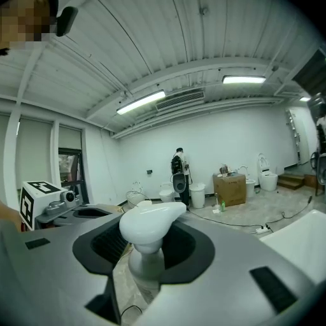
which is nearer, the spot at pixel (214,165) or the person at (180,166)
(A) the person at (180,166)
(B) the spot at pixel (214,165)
A
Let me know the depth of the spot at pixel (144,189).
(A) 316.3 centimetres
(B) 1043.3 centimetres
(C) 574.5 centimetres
A
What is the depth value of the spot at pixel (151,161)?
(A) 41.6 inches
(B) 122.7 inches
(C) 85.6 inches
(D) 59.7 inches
B
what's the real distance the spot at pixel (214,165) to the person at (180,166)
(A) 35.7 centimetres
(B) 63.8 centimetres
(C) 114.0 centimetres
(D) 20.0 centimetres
C
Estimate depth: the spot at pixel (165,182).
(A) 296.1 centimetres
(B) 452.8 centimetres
A
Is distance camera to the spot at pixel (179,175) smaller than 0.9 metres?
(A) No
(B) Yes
A
